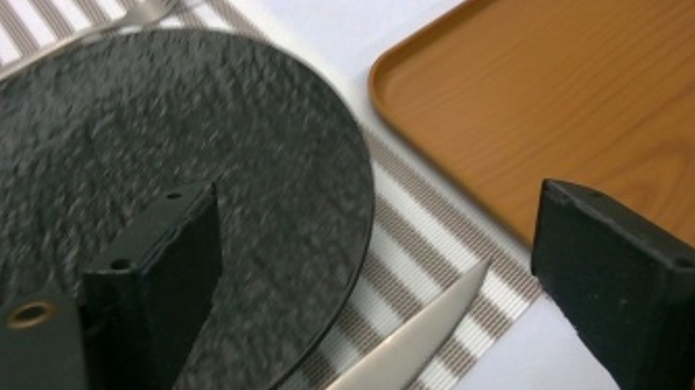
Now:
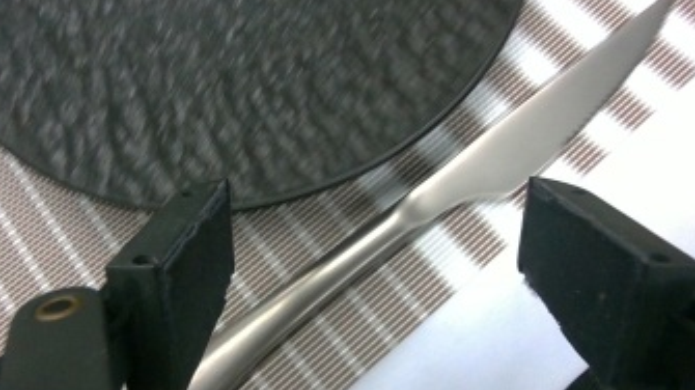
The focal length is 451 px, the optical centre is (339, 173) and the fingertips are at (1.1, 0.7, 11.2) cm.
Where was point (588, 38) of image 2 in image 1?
[424, 293]
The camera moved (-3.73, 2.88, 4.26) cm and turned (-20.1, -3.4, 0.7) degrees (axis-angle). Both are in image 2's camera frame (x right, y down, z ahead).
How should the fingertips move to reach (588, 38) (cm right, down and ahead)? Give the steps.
Same point in image 1: (424, 293)
Lens distortion: small
Corrected for the turn = (424, 293) rotated by (20.1, 3.4, -0.7) degrees = (450, 131)
Disparity in x = 450 - 588 = -138 px
Pixels from centre = 450 - 339 = 111 px
Depth = (focal length · move right - pixels from centre · move ahead) / disparity = (451 · (-3.73) - 111 · 4.26) / (-138) = (-1682.23 - 472.86) / (-138) = -2155.09 / (-138) = 15.6 cm
Right of the camera = (x - centre x) · depth / focal length = (588 - 339) · 15.6 / 451 = 8.6 cm
Down from the camera = (y - centre y) · depth / focal length = (38 - 173) · 15.6 / 451 = -4.7 cm
From the fingertips = (right, down, depth) - fingertips = (8.6, -4.7, 15.6) - (1.1, 0.7, 11.2) = (7.5, -5.4, 4.4) cm
Is that point where the fingertips would close? no
